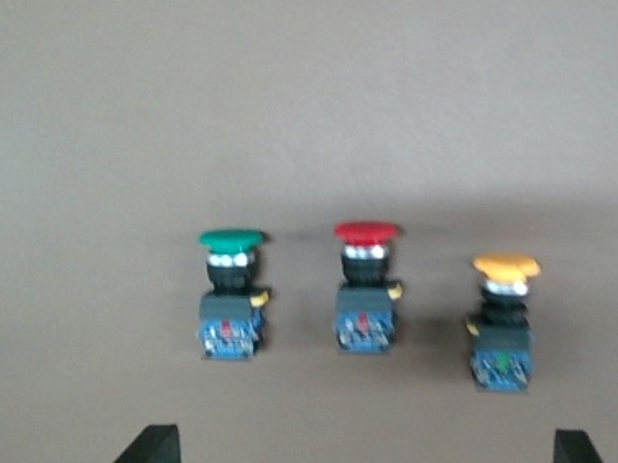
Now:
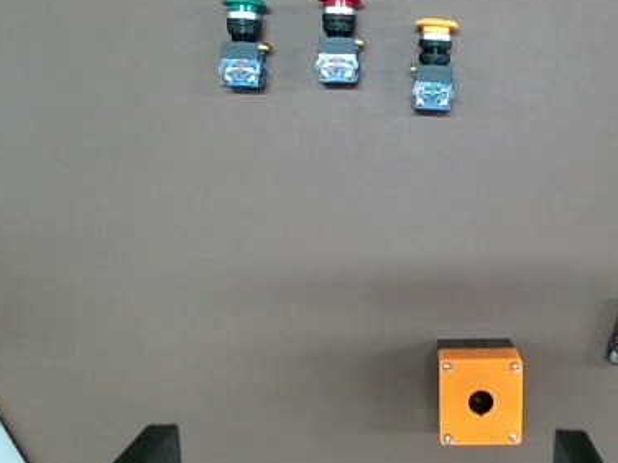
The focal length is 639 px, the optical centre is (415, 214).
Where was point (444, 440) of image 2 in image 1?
out of view
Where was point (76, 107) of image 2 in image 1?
[11, 369]
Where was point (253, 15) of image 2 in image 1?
[245, 259]
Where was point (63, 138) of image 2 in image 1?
out of view
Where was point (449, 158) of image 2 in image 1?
[525, 442]
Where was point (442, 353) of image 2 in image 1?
out of view
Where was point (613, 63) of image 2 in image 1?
out of view
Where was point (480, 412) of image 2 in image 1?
out of view
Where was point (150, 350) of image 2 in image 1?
out of view
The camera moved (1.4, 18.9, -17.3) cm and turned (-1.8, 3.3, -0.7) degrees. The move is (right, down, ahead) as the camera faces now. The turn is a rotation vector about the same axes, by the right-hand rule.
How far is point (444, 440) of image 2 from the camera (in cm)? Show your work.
Same point in image 1: out of view, so can't triangulate
Depth ≈ 55.7 cm
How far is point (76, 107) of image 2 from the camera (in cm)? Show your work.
Same point in image 1: (11, 369)
Lens distortion: small
With the camera's turn undone = (11, 369) rotated by (1.8, -3.3, 0.7) degrees = (-41, 348)
Disparity in y = 348 − 107 = 241 px
Pixels from centre = 348 − 214 = 134 px
Depth = (focal length × move down − pixels from centre × move ahead) / disparity = (639 × 18.9 − 134 × (-17.3)) / 241 = (12077.1 − (-2318.2)) / 241 = 14395.3 / 241 = 59.7 cm
